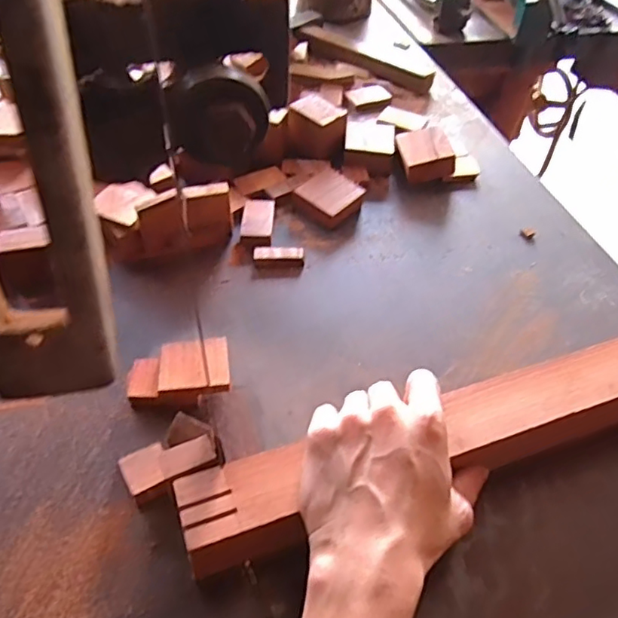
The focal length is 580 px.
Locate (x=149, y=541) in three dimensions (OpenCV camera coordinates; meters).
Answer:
(-0.102, 0.149, 0.379)

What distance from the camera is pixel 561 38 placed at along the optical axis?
3.250 ft

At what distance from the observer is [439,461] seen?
0.339 m

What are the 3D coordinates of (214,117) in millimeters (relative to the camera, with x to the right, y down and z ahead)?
(-34, -68, 204)

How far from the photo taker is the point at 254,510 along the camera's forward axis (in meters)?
0.344

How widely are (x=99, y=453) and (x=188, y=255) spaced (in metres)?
0.212

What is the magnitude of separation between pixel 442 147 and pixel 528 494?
37.3cm

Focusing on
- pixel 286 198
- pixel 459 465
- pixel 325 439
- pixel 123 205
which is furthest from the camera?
pixel 286 198

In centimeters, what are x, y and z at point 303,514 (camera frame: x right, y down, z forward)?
(-0.3, 11.8, 33.8)

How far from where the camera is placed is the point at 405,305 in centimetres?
51.8

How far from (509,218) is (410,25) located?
2.023 ft

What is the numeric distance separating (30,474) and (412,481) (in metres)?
0.263

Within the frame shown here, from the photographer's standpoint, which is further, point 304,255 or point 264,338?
point 304,255

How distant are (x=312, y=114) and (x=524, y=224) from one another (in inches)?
10.17

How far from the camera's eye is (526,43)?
982 millimetres

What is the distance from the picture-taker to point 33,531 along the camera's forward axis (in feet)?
1.253

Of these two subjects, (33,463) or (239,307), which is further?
(239,307)

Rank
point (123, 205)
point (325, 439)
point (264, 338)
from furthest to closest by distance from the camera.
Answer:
point (123, 205) > point (264, 338) > point (325, 439)

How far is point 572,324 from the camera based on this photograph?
20.05 inches

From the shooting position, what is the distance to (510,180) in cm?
66.2

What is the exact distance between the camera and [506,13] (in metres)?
0.998

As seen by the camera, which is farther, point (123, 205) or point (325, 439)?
point (123, 205)

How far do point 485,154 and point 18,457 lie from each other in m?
0.571
